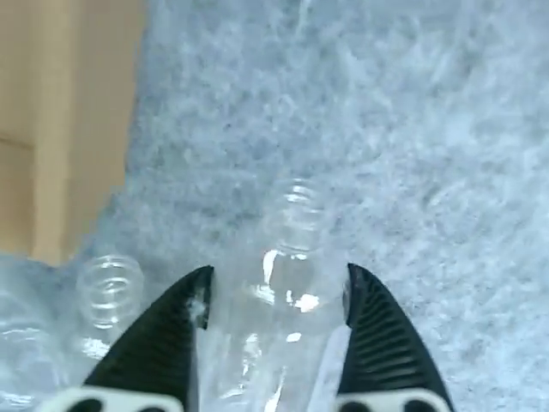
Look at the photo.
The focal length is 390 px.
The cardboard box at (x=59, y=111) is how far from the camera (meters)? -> 0.07 m
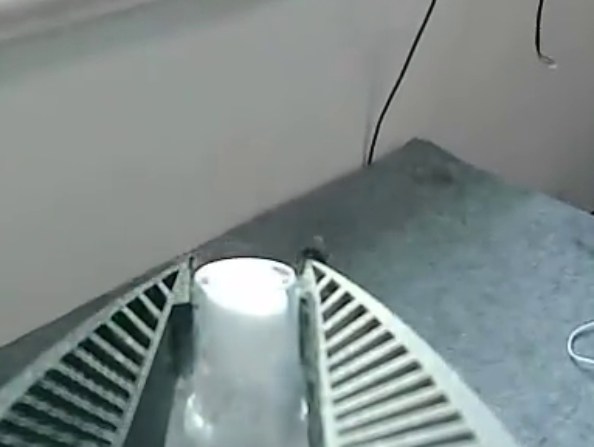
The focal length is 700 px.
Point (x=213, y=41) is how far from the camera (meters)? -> 0.53 m
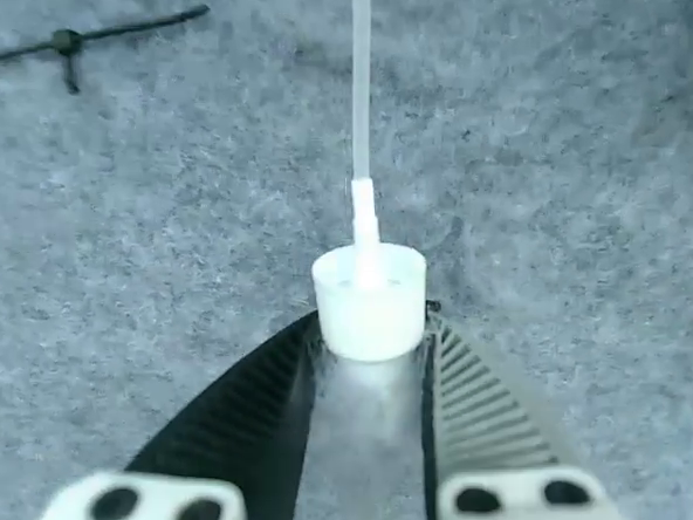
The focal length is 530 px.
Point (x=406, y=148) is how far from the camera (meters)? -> 0.13 m
